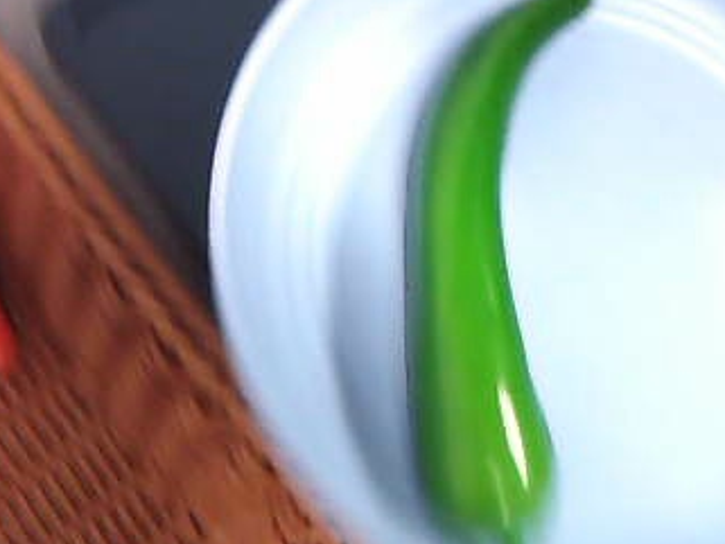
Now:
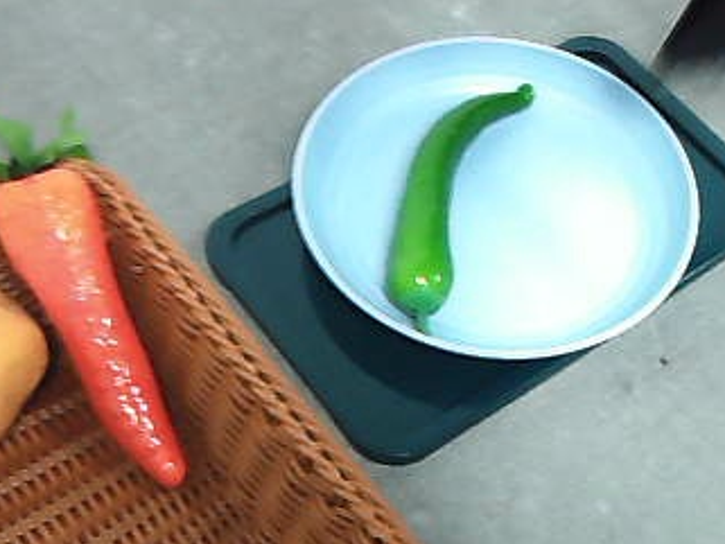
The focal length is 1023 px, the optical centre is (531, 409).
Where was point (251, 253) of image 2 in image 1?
[107, 46]
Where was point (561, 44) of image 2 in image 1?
out of view
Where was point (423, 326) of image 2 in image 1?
hidden
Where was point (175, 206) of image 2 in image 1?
out of view
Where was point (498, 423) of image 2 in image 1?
hidden
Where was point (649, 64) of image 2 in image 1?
out of view
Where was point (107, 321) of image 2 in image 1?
out of view
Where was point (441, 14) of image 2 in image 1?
out of view
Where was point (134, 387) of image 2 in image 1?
out of view
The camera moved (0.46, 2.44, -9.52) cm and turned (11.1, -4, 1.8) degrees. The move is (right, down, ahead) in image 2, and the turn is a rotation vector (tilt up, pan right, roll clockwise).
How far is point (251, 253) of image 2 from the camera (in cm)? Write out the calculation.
Same point in image 1: (107, 46)
Lens distortion: small
Without the rotation = (107, 46) rotated by (-11.1, 4, -1.8) degrees = (198, 275)
Parallax in x = 198 - 251 = -53 px
Pixels from centre = 198 - 531 = -333 px
Depth = (focal length * move right - pixels from centre * move ahead) / parallax = (1023 * 0.46 - (-333) * (-9.52)) / (-53) = (470.58 - 3170.16) / (-53) = -2699.58 / (-53) = 50.9 cm
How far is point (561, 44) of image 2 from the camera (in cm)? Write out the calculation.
Same point in image 1: out of view, so can't triangulate
Depth by eye ≈ 61.5 cm
